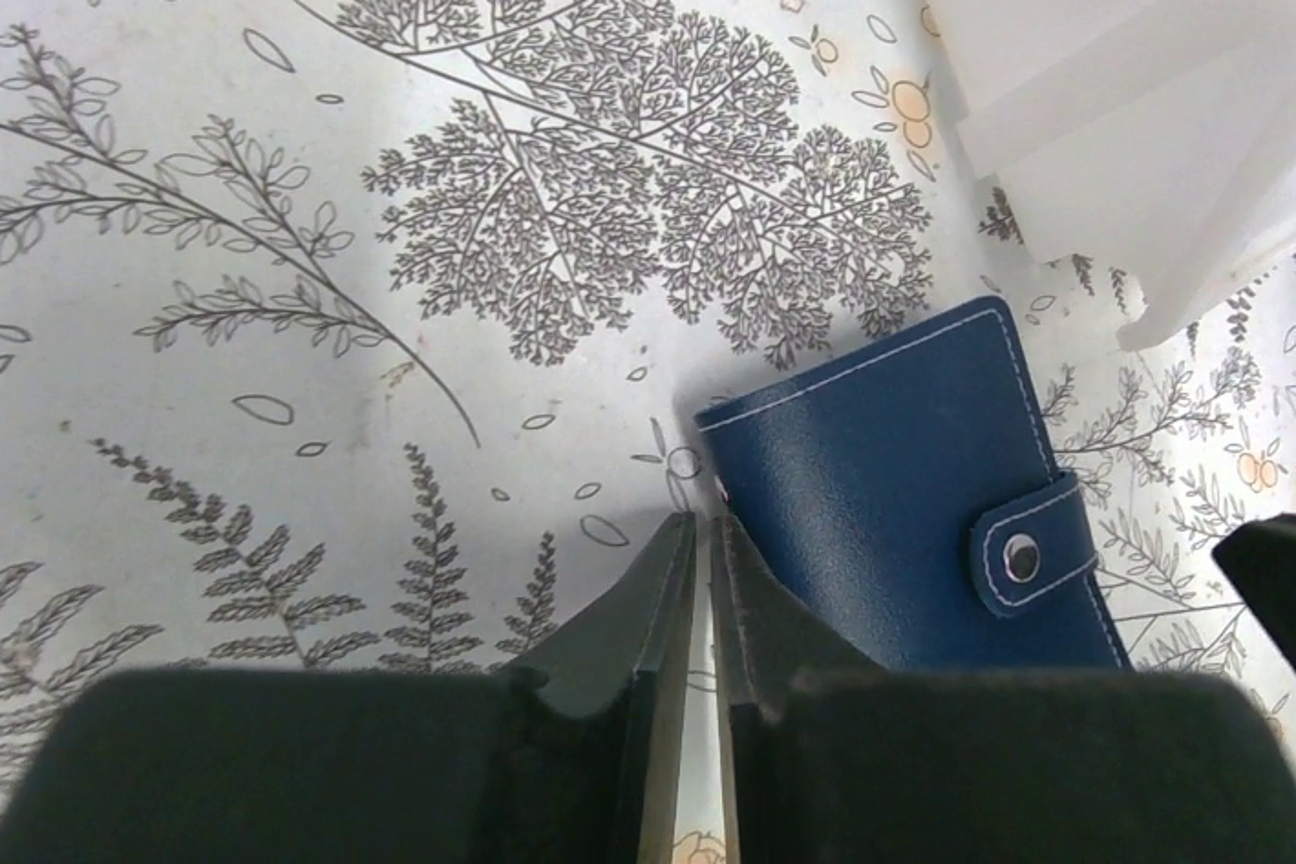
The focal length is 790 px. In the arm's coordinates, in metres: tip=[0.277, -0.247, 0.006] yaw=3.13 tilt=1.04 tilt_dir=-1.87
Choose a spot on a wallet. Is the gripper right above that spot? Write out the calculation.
Wallet: pixel (902, 497)
Going straight down, the gripper lands at: (693, 532)
Offset right in the picture ≈ 0.036 m
Offset up in the picture ≈ 0.006 m
Picture right, in the arm's axes = (cos(yaw), sin(yaw)) = (cos(3.13), sin(3.13)) = (-1.000, 0.012)
Picture up, in the arm's axes = (-sin(yaw), cos(yaw)) = (-0.012, -1.000)
Move = offset right × picture right + offset up × picture up = 0.036 × (-1.000, 0.012) + 0.006 × (-0.012, -1.000) = (-0.036, -0.006) m
Target = tip + move = (0.277, -0.247) + (-0.036, -0.006) = (0.241, -0.253) m
Length of the move = √((-0.036)² + (-0.006)²) = 0.036 m
Lined up (within 0.02 m)? 0.036 ≥ 0.02, so no
